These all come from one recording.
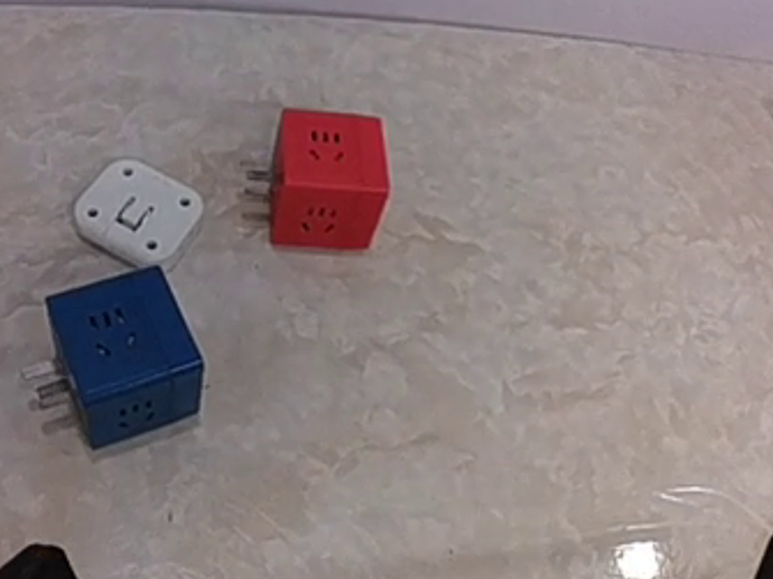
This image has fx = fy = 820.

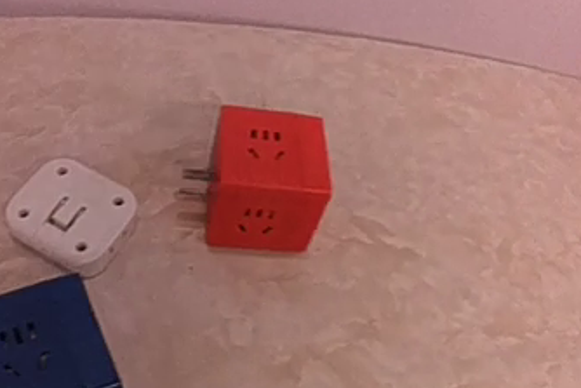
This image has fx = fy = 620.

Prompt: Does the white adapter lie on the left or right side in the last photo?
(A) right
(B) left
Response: B

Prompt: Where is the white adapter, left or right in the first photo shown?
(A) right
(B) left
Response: B

